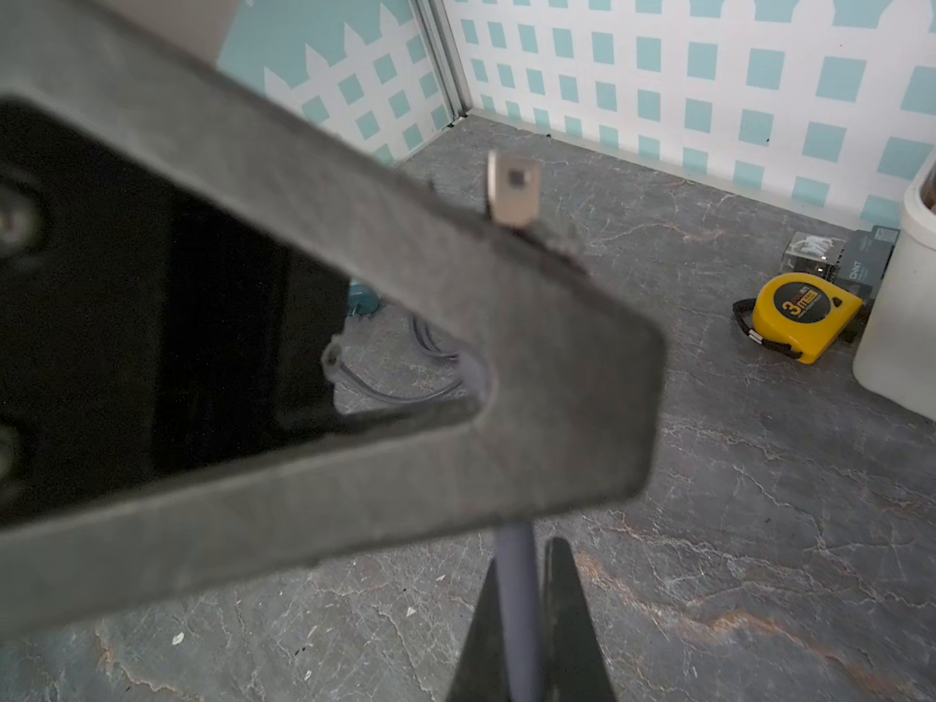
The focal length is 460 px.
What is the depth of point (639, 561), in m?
0.268
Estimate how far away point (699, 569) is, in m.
0.258
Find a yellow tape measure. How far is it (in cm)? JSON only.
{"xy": [800, 309], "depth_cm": 31.4}
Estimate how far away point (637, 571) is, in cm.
26.5
